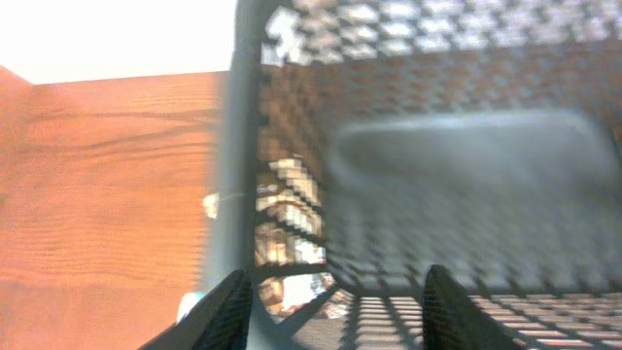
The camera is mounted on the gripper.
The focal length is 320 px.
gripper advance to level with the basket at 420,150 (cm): 31.8
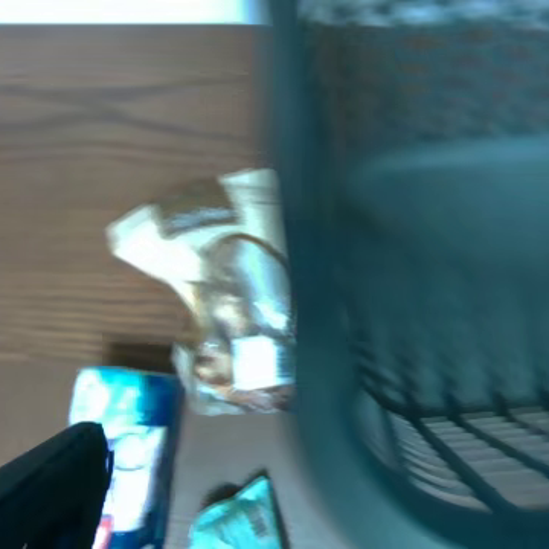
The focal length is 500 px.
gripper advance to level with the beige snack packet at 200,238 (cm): 31.4
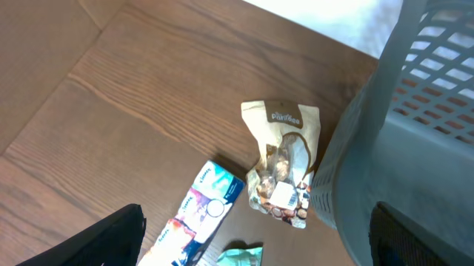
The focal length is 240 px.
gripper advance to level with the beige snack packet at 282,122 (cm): 31.5
